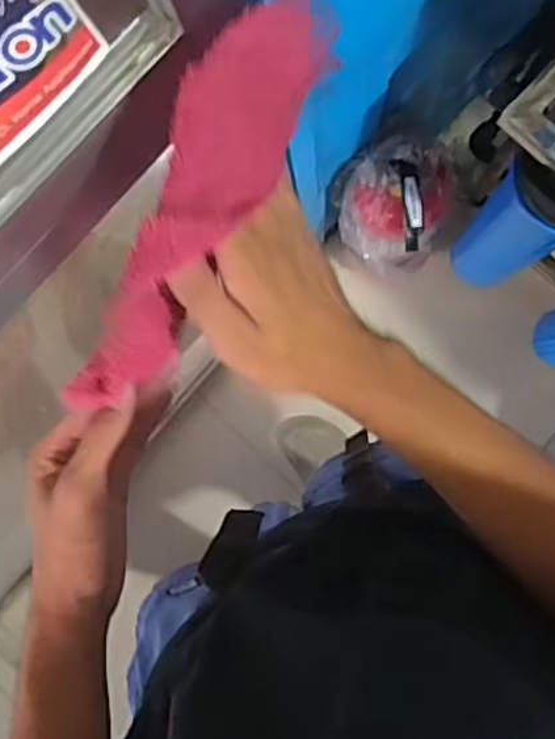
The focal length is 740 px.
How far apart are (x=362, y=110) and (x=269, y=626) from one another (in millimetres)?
605

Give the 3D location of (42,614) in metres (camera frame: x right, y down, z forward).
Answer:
(-0.118, 0.122, 0.400)

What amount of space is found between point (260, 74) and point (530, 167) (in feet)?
1.390

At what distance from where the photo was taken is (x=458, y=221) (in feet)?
4.082

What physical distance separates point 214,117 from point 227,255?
0.064 m

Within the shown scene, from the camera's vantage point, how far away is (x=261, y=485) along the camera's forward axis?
134.8 centimetres

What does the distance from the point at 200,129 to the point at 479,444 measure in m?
0.210

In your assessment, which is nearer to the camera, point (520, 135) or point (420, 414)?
point (420, 414)

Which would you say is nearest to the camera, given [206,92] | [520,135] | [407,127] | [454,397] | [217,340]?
[206,92]

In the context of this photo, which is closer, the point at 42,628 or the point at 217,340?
the point at 217,340

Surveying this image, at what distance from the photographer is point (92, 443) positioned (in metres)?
0.404

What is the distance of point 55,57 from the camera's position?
0.300m

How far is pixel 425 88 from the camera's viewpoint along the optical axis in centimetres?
108.0

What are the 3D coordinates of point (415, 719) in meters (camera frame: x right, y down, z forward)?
(0.056, 0.139, 0.313)

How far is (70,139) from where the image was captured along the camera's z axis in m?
0.368

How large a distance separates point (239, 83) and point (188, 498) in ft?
3.562

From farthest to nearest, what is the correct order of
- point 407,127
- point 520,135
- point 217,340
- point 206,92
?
point 407,127, point 520,135, point 217,340, point 206,92

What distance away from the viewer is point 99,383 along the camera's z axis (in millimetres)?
399

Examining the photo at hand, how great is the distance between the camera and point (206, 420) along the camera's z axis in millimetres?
1350

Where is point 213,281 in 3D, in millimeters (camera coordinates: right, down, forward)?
(-30, -42, 345)

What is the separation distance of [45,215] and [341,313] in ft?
0.552

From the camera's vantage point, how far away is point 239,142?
33.4 centimetres
